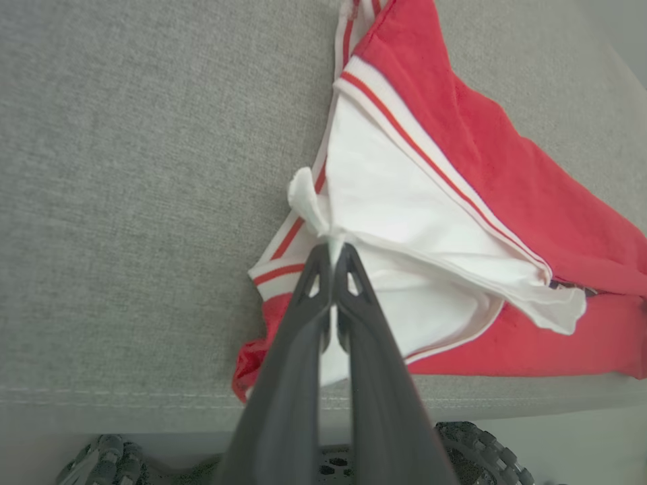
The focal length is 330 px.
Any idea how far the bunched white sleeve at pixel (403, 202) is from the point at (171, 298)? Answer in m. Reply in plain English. The real-world distance between the bunched white sleeve at pixel (403, 202) and the point at (171, 298) is approximately 0.111 meters.
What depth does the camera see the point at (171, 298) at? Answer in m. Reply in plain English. The camera depth at the point at (171, 298) is 0.128 meters.
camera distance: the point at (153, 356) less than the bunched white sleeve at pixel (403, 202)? Yes.
